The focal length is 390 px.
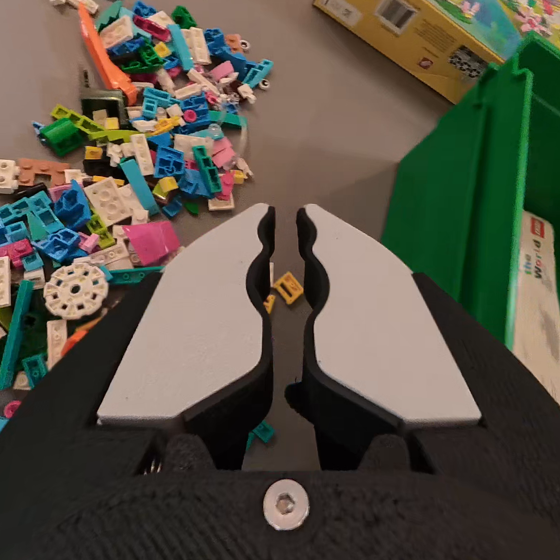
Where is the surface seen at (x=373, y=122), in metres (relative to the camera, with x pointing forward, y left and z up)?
(0.317, -0.080, 0.137)

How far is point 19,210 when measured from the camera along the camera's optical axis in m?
0.203

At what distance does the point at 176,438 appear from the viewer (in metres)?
0.065

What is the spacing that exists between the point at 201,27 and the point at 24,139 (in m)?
0.150

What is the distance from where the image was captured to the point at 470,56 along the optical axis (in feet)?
1.025

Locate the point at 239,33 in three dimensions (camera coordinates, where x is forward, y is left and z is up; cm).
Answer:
(28.5, 3.1, 19.5)

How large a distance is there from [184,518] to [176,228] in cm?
20.1

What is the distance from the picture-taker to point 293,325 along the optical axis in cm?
25.3

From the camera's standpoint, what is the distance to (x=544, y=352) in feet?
0.918

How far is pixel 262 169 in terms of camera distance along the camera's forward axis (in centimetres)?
26.7

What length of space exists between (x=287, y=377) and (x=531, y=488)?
19.1cm

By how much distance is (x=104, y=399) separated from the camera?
7.0 cm

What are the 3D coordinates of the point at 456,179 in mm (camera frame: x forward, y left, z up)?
(213, -100, 58)

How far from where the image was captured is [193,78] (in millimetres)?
251

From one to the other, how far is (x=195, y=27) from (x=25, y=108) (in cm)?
12.1

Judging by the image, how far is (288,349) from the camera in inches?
9.80
